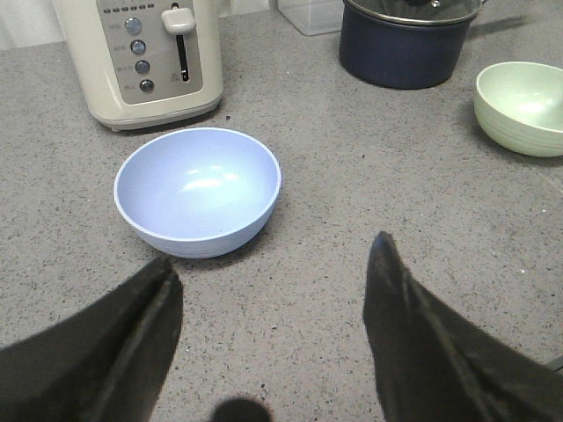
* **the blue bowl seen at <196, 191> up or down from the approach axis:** down
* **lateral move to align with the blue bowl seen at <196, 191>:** 7 cm left
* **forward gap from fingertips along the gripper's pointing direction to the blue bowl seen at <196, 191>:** 28 cm
